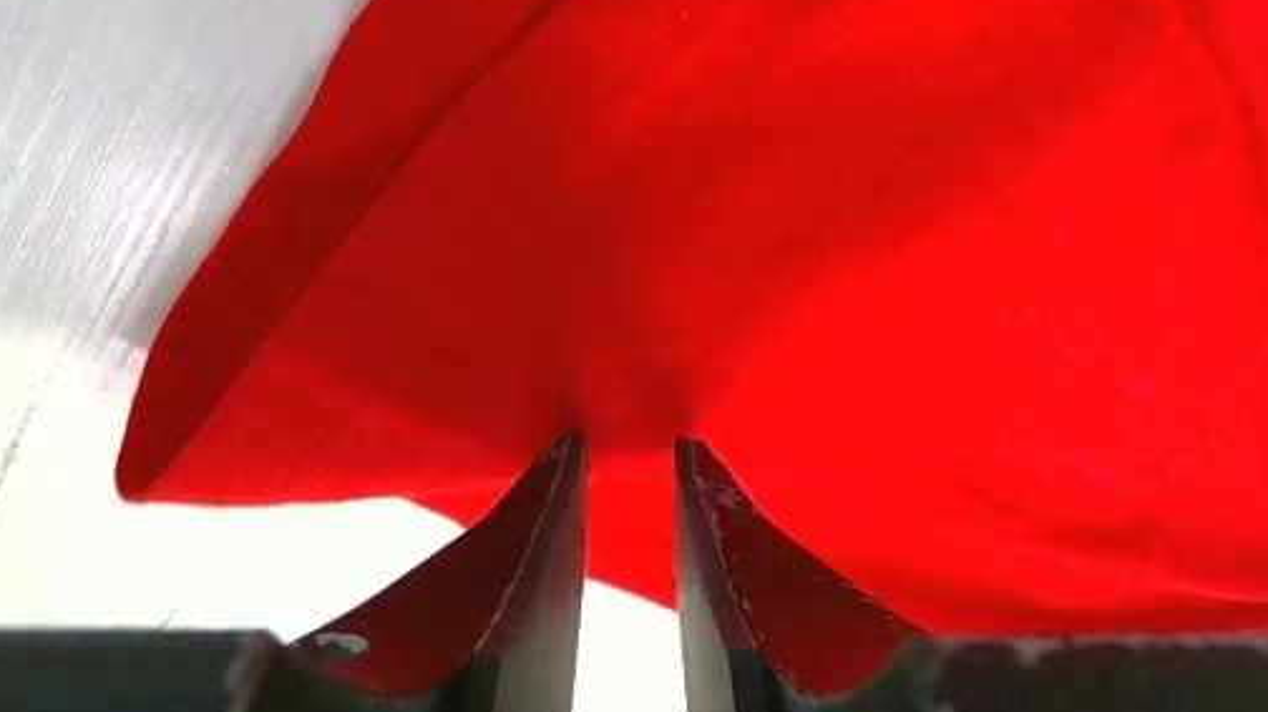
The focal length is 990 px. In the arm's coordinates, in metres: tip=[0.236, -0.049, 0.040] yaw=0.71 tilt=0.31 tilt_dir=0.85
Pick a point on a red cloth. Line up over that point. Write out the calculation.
Red cloth: at (914, 114)
Going straight down, the gripper lands at: (596, 370)
Gap right in the image ~ 0.053 m
Gap up in the image ~ 0.034 m
Image right, in the arm's axes = (cos(yaw), sin(yaw)) = (cos(0.71), sin(0.71)) = (0.758, 0.652)
Image up, in the arm's axes = (-sin(yaw), cos(yaw)) = (-0.652, 0.758)
Move = gap right * image right + gap up * image up = 0.053 * (0.758, 0.652) + 0.034 * (-0.652, 0.758) = (0.018, 0.060) m
Goal = tip + move = (0.236, -0.049) + (0.018, 0.060) = (0.254, 0.011) m
Distance to move = sqrt(0.018**2 + 0.060**2) = 0.063 m
Lined up before moving (within 0.02 m)? 0.063 >= 0.02, so no
